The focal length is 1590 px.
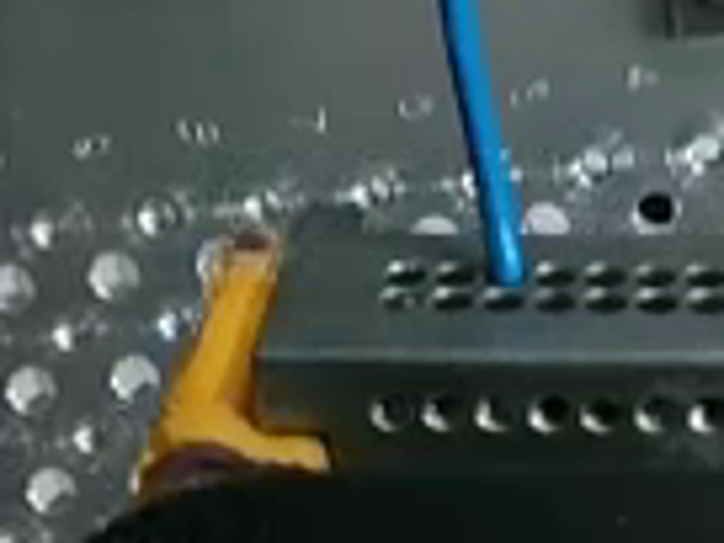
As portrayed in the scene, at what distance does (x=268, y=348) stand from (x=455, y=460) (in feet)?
0.05

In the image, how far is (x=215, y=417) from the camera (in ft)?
0.38

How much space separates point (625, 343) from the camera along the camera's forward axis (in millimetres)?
112

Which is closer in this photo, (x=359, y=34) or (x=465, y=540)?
(x=465, y=540)

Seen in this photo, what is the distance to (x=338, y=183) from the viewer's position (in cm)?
28.8

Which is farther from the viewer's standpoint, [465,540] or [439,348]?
[439,348]

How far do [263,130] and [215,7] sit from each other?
23 millimetres

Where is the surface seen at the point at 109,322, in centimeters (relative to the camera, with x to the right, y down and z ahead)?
(-4.6, 0.9, 30.3)

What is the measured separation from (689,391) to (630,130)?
0.17 metres

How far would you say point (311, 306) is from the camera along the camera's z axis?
12.0 cm

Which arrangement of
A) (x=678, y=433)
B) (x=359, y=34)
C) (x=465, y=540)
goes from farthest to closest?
1. (x=359, y=34)
2. (x=678, y=433)
3. (x=465, y=540)

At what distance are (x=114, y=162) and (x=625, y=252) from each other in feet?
0.61

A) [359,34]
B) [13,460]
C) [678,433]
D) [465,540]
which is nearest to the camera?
[465,540]

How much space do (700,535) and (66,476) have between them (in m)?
0.24

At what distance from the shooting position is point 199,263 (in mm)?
297

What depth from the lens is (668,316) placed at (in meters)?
0.11

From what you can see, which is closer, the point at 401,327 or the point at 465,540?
the point at 465,540

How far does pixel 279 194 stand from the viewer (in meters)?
0.29

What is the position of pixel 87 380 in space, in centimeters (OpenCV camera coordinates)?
(-5.1, 2.0, 30.7)

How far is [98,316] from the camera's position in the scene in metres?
0.30

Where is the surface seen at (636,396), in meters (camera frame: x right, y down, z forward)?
(0.019, 0.009, 0.112)

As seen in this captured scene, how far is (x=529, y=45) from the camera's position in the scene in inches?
10.84
